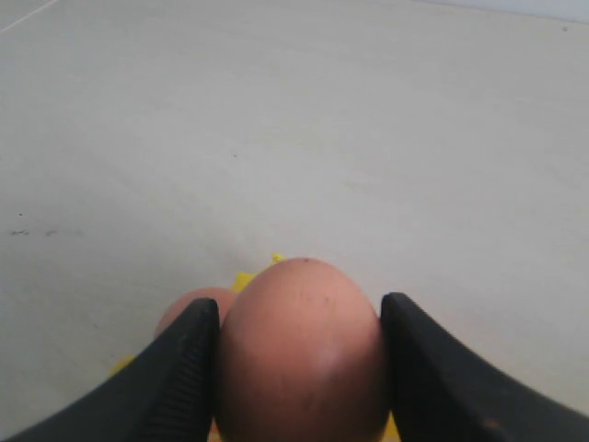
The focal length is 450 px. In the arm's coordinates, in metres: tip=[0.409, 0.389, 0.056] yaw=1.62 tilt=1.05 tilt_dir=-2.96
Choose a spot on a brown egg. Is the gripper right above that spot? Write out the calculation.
Brown egg: at (302, 354)
Where the gripper would land: (299, 330)
Gap right in the image ≈ 0.004 m
Gap up in the image ≈ -0.015 m
Image right, in the arm's axes = (cos(yaw), sin(yaw)) = (cos(1.62), sin(1.62)) = (-0.049, 0.999)
Image up, in the arm's axes = (-sin(yaw), cos(yaw)) = (-0.999, -0.049)
Move = gap right * image right + gap up * image up = 0.004 * (-0.049, 0.999) + (-0.015) * (-0.999, -0.049) = (0.015, 0.005) m
Target = tip + move = (0.409, 0.389) + (0.015, 0.005) = (0.424, 0.394) m
Length of the move = sqrt(0.015^2 + 0.005^2) = 0.016 m
Lined up (within 0.02 m)? 0.016 < 0.02, so yes
